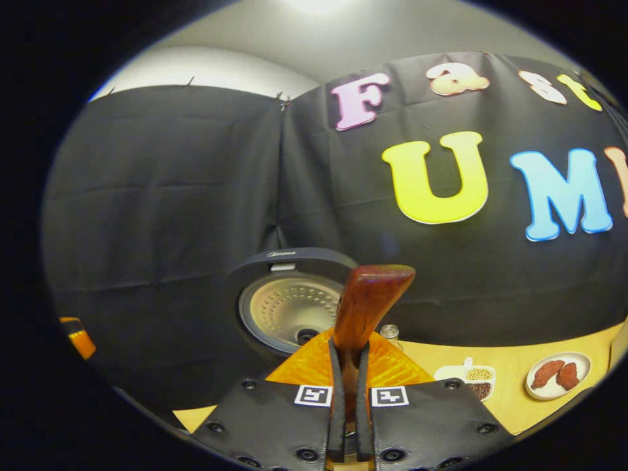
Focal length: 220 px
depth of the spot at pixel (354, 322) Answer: 9.1 centimetres
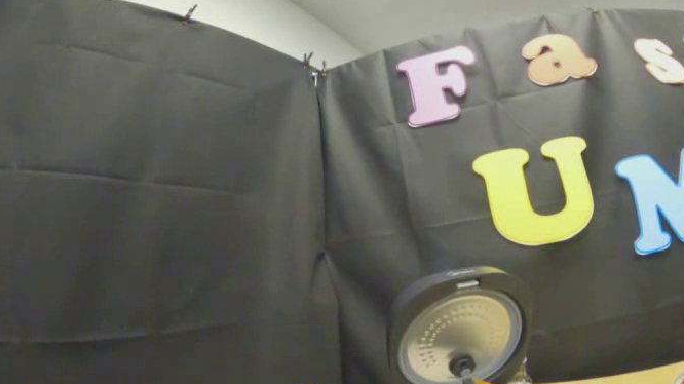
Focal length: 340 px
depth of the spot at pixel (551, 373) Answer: 66.0 centimetres
